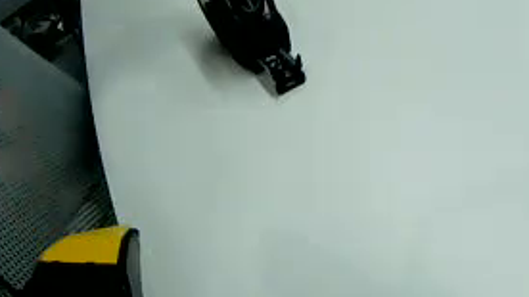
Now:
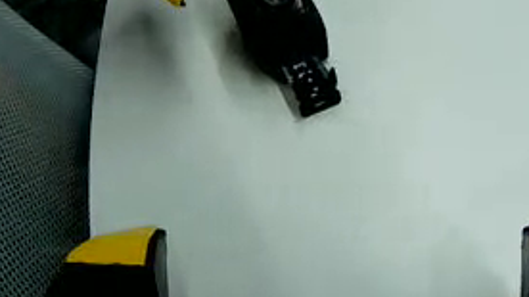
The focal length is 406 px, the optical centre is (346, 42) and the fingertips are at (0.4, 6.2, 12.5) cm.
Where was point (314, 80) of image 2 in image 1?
[284, 66]
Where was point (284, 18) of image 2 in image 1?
[255, 22]
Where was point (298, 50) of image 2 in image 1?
[268, 46]
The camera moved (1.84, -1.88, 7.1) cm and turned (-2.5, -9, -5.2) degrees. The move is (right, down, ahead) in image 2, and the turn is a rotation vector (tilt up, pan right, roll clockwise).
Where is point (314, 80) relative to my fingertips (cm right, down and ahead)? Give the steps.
Same point in image 1: (284, 66)
Lens distortion: small
Corrected for the turn = (284, 66) rotated by (2.5, 9, 5.2) degrees = (347, 45)
Parallax in y = 45 - 80 = -35 px
Pixels from centre = 45 - 42 = 3 px
Depth = (focal length × move down - pixels from centre × move ahead) / parallax = (406 × (-1.88) - 3 × 7.1) / (-35) = (-763.28 - 21.3) / (-35) = -784.58 / (-35) = 22.4 cm
Right of the camera = (x - centre x) × depth / focal length = (314 - 346) × 22.4 / 406 = -1.8 cm
Down from the camera = (y - centre y) × depth / focal length = (80 - 42) × 22.4 / 406 = 2.1 cm
From the fingertips = (right, down, depth) - fingertips = (-1.8, 2.1, 22.4) - (0.4, 6.2, 12.5) = (-2.2, -4.1, 9.9) cm
Between the fingers? no
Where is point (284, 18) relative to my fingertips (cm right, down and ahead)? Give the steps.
Same point in image 1: (255, 22)
Lens distortion: small
Corrected for the turn = (255, 22) rotated by (2.5, 9, 5.2) degrees = (323, 0)
Parallax in x = 323 - 284 = 39 px
Pixels from centre = 323 - 346 = -23 px
Depth = (focal length × move right - pixels from centre × move ahead) / parallax = (406 × 1.84 - (-23) × 7.1) / 39 = (747.04 - (-163.3)) / 39 = 910.34 / 39 = 23.3 cm
Right of the camera = (x - centre x) × depth / focal length = (284 - 346) × 23.3 / 406 = -3.6 cm
Down from the camera = (y - centre y) × depth / focal length = (18 - 42) × 23.3 / 406 = -1.4 cm
From the fingertips = (right, down, depth) - fingertips = (-3.6, -1.4, 23.3) - (0.4, 6.2, 12.5) = (-4.0, -7.6, 10.8) cm
Between the fingers? no
